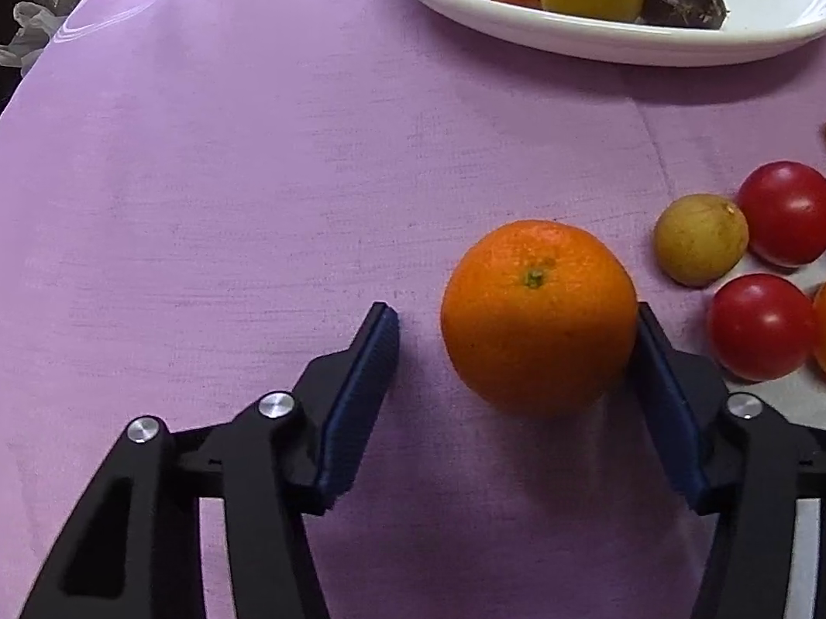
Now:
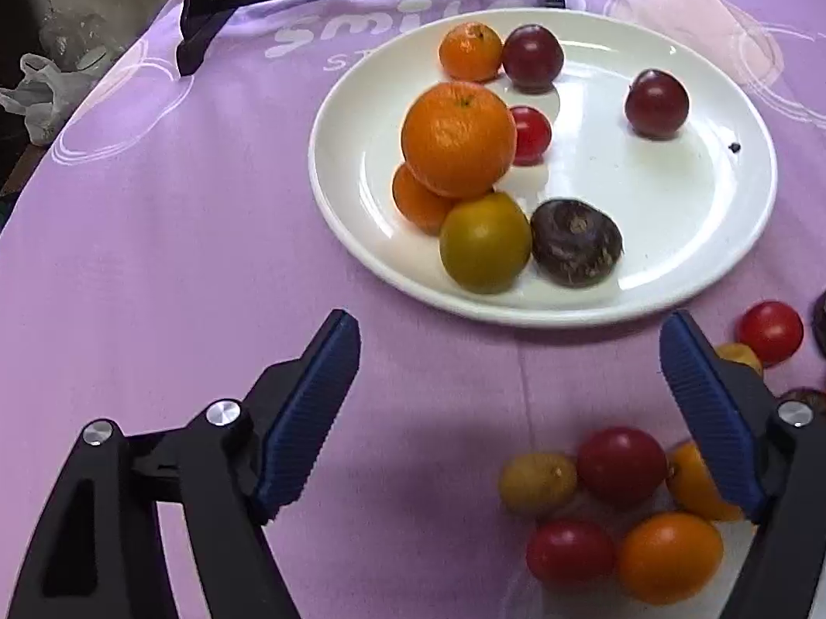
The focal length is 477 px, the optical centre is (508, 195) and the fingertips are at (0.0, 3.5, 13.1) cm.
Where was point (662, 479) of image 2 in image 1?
out of view
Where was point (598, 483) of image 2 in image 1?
[771, 232]
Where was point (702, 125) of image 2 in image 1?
out of view
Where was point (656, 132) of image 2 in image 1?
out of view
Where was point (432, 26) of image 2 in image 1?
out of view
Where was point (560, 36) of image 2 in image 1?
out of view
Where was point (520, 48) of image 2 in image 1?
out of view
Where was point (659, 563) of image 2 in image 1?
out of view
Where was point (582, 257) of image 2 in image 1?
[693, 3]
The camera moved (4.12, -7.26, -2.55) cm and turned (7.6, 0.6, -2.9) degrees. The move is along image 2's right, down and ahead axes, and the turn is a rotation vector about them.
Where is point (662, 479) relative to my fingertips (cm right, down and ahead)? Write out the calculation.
Match in image 1: out of view, so can't triangulate
Estimated depth ≈ 14.0 cm
Right of the camera ≈ 5.4 cm
Down from the camera ≈ 10.0 cm
Offset = (right, down, depth) − fingertips = (5.4, 10.0, 14.0) − (0.0, 3.5, 13.1) = (5.4, 6.5, 0.9) cm
Between the fingers? no
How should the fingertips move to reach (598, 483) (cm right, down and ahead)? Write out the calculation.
Match in image 1: (771, 232)
Lens distortion: too large to triangulate
Estimated depth ≈ 14.0 cm
Right of the camera ≈ 3.1 cm
Down from the camera ≈ 9.9 cm
Offset = (right, down, depth) − fingertips = (3.1, 9.9, 14.0) − (0.0, 3.5, 13.1) = (3.1, 6.4, 0.9) cm
Between the fingers? no
